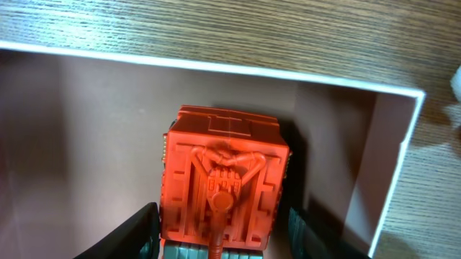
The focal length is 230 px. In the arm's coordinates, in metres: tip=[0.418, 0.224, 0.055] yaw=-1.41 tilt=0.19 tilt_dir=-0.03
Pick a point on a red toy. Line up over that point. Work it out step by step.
Red toy: at (223, 173)
Where the gripper would land: (227, 214)
Gap right in the picture: about -0.002 m
Gap up in the picture: about 0.022 m
Picture right, in the arm's axes = (cos(yaw), sin(yaw)) = (cos(-1.41), sin(-1.41)) = (0.160, -0.987)
Picture up, in the arm's axes = (-sin(yaw), cos(yaw)) = (0.987, 0.160)
Move = gap right * picture right + gap up * picture up = -0.002 * (0.160, -0.987) + 0.022 * (0.987, 0.160) = (0.021, 0.005) m
Target = tip + move = (0.418, 0.224) + (0.021, 0.005) = (0.439, 0.229) m
Length of the move = sqrt(0.021^2 + 0.005^2) = 0.022 m
Already lined up (within 0.02 m)? 0.022 >= 0.02, so no
